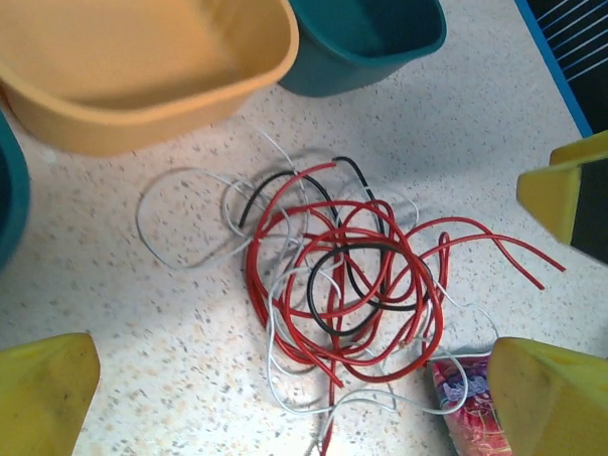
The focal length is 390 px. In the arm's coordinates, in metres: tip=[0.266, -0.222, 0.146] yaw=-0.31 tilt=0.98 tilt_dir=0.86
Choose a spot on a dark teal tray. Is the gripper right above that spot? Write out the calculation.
Dark teal tray: pixel (367, 23)
Where the gripper would land: (163, 368)
Offset right in the image ≈ 0.147 m
Offset up in the image ≈ 0.304 m
Image right, in the arm's axes = (cos(yaw), sin(yaw)) = (cos(-0.31), sin(-0.31)) = (0.952, -0.305)
Image up, in the arm's axes = (-sin(yaw), cos(yaw)) = (0.305, 0.952)
Move = offset right * image right + offset up * image up = 0.147 * (0.952, -0.305) + 0.304 * (0.305, 0.952) = (0.233, 0.245) m
Goal = tip + move = (0.266, -0.222) + (0.233, 0.245) = (0.499, 0.023) m
Distance to move = sqrt(0.233^2 + 0.245^2) = 0.338 m
Lined up (within 0.02 m)? 0.338 >= 0.02, so no
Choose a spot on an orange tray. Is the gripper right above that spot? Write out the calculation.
Orange tray: pixel (110, 63)
Where the gripper would land: (163, 368)
Offset right in the image ≈ -0.056 m
Offset up in the image ≈ 0.170 m
Image right, in the arm's axes = (cos(yaw), sin(yaw)) = (cos(-0.31), sin(-0.31)) = (0.952, -0.305)
Image up, in the arm's axes = (-sin(yaw), cos(yaw)) = (0.305, 0.952)
Move = offset right * image right + offset up * image up = -0.056 * (0.952, -0.305) + 0.170 * (0.305, 0.952) = (-0.001, 0.179) m
Goal = tip + move = (0.266, -0.222) + (-0.001, 0.179) = (0.265, -0.043) m
Distance to move = sqrt((-0.001)^2 + 0.179^2) = 0.179 m
Lined up (within 0.02 m)? 0.179 >= 0.02, so no
